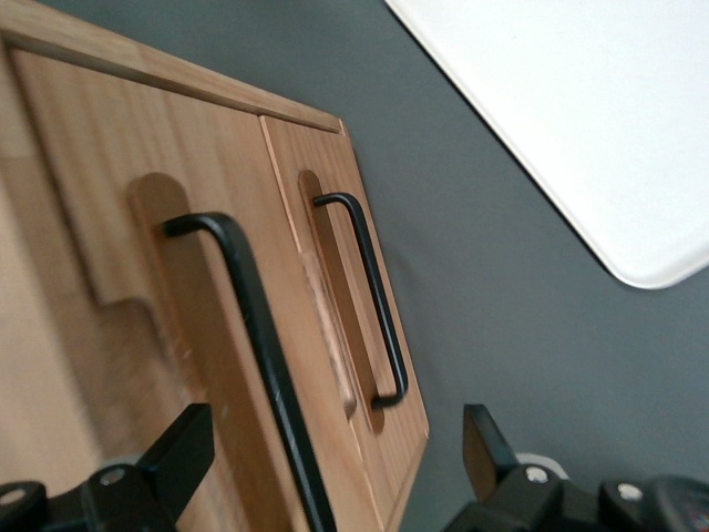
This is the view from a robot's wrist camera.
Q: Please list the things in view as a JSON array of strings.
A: ["wooden cabinet", "black handle", "black handle", "white object with a rounded corner", "grey surface", "black gripper fingers"]
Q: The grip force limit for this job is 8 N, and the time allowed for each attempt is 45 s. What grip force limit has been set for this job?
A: The grip force limit is 8 N.
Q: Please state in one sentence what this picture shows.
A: The picture shows a wooden cabinet with black handles, seen at a tilt between the dark fingers of a gripper.
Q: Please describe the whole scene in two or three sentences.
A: A light wooden cabinet with curved black handles stands on the left, on a plain grey surface. A white object with a rounded corner occupies the upper right. Parts of a black gripper are visible along the bottom edge.
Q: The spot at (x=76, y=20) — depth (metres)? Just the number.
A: 0.149
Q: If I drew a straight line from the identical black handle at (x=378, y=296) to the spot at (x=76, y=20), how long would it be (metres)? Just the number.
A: 0.247
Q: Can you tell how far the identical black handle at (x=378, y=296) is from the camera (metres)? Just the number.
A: 0.338
